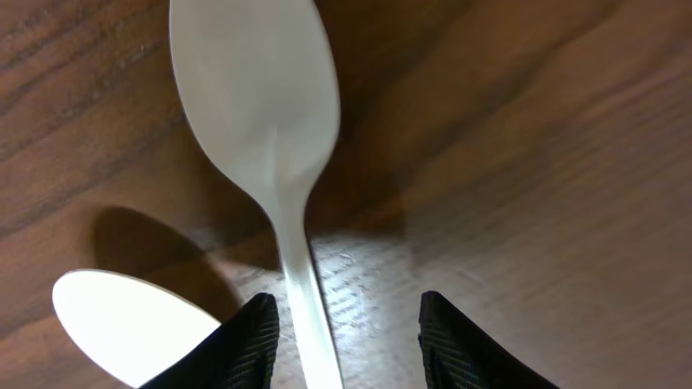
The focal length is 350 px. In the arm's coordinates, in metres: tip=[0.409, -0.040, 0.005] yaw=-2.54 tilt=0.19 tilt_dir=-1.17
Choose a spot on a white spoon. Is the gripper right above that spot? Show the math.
White spoon: at (253, 66)
Spot straight below the gripper: (340, 289)
Error right in the picture ~ -0.022 m
Error up in the picture ~ 0.066 m
Picture right, in the arm's axes = (cos(yaw), sin(yaw)) = (cos(-2.54), sin(-2.54)) = (-0.824, -0.566)
Picture up, in the arm's axes = (-sin(yaw), cos(yaw)) = (0.566, -0.824)
Move = error right * picture right + error up * picture up = -0.022 * (-0.824, -0.566) + 0.066 * (0.566, -0.824) = (0.055, -0.042) m
Target = tip + move = (0.409, -0.040) + (0.055, -0.042) = (0.464, -0.082) m
Distance to move = sqrt(0.055**2 + (-0.042)**2) = 0.069 m
Lined up (within 0.02 m)? 0.069 >= 0.02, so no
